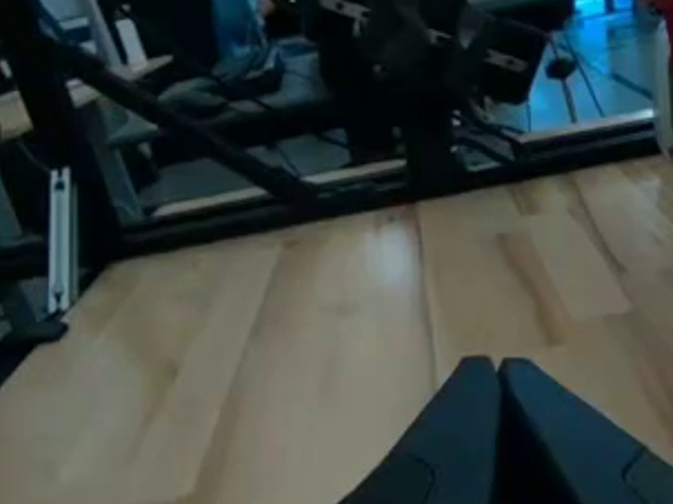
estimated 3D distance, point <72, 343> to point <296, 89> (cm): 64
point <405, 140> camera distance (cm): 74
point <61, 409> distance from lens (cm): 53
